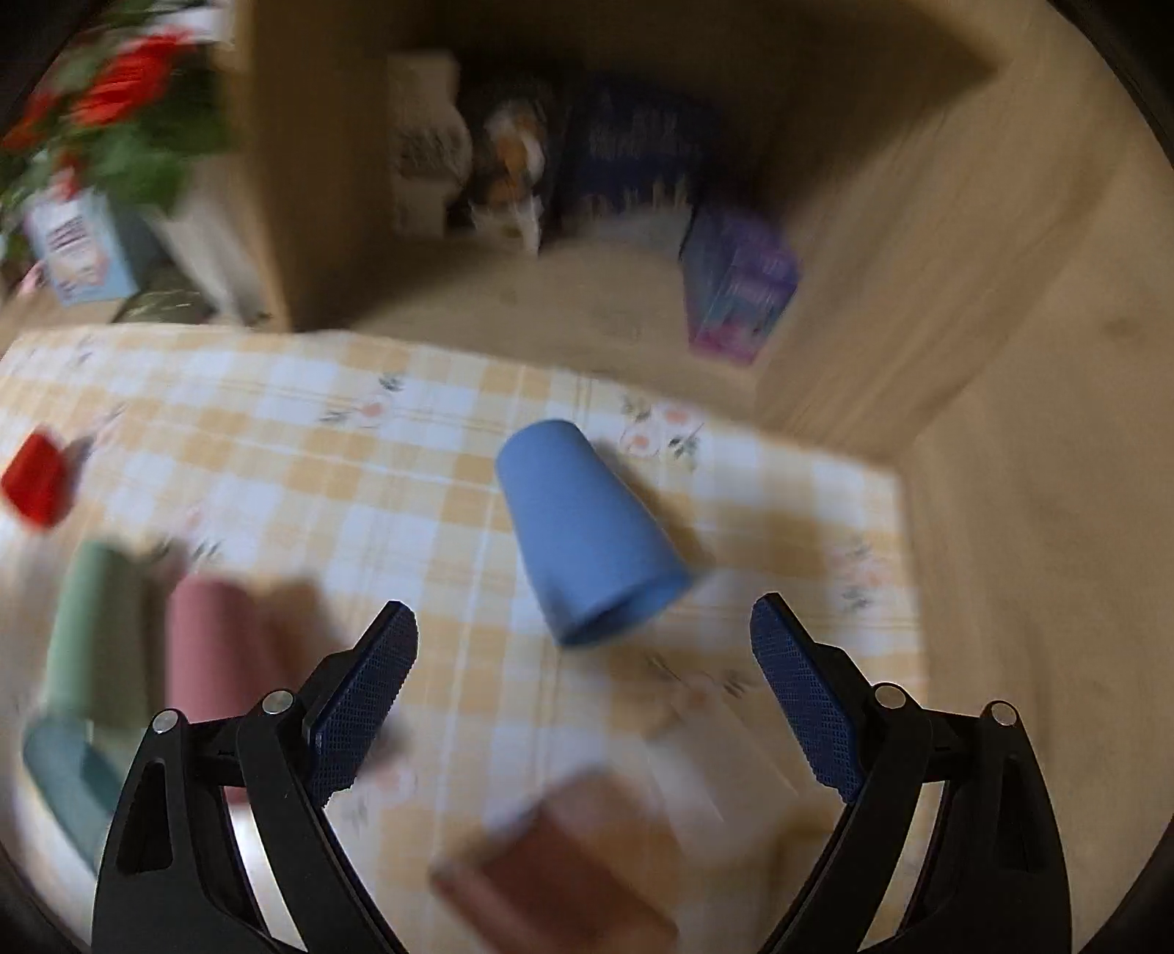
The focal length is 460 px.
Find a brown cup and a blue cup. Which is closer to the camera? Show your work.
Brown cup: at (558, 874), depth: about 16.6 cm
Blue cup: at (587, 539), depth: about 19.7 cm
Compare the depths: 16.6 < 19.7
Answer: brown cup
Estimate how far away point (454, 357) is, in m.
0.32
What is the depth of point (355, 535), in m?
0.24
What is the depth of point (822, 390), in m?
0.30
